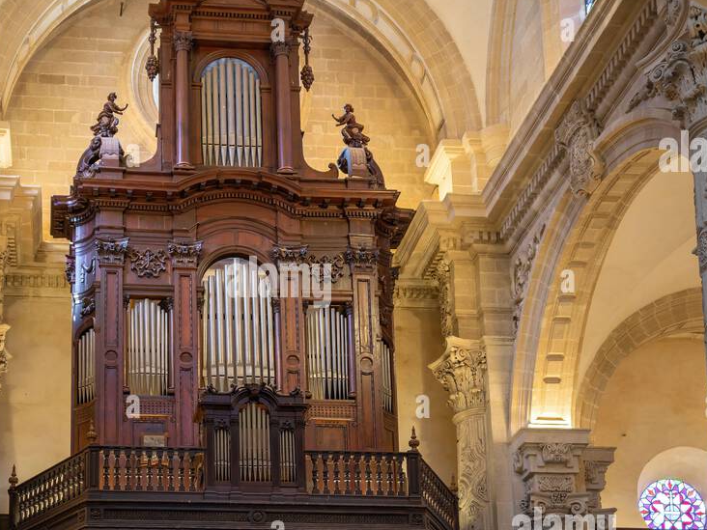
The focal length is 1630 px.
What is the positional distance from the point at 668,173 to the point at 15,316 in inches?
401

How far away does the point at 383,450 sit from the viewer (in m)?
21.0

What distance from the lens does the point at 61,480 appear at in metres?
19.9

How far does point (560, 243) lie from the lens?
2067 centimetres

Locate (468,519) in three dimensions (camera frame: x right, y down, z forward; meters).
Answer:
(1.56, 3.45, 22.06)

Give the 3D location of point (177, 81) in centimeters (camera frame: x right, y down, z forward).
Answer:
(-247, -257, 2282)

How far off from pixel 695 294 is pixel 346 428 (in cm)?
727

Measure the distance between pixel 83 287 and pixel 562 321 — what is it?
6.39 meters

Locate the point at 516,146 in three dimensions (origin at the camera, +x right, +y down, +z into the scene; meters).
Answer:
(2.12, -1.54, 21.44)

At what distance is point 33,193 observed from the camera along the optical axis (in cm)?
2239

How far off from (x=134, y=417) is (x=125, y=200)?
301 centimetres

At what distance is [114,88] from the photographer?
26.0 m

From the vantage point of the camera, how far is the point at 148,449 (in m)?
19.6

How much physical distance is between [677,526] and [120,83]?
453 inches

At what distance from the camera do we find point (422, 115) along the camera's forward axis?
26.5 metres

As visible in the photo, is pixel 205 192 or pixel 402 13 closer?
pixel 205 192

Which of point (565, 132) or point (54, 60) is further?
point (54, 60)

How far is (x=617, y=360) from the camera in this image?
25.9 meters

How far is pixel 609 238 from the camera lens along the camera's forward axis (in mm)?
20365

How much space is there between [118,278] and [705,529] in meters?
10.4
